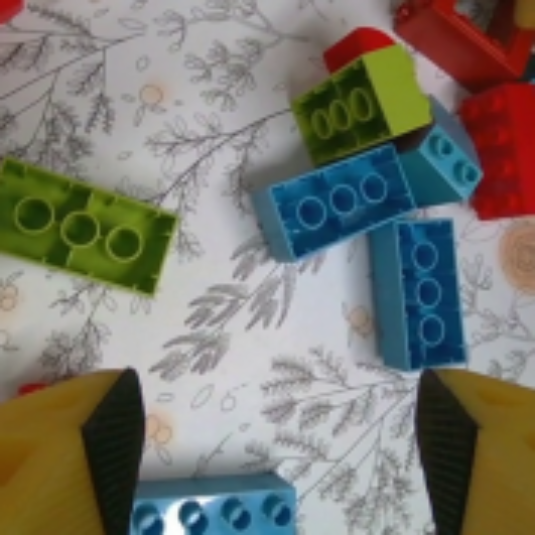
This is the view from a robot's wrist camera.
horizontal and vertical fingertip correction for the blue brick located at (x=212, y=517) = Left by 22 mm / down by 125 mm
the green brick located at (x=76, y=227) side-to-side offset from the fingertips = Left by 70 mm
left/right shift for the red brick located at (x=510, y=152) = Right by 111 mm
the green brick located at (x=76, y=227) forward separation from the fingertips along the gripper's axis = 110 mm
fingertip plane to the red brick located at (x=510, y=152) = 187 mm
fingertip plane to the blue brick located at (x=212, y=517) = 65 mm
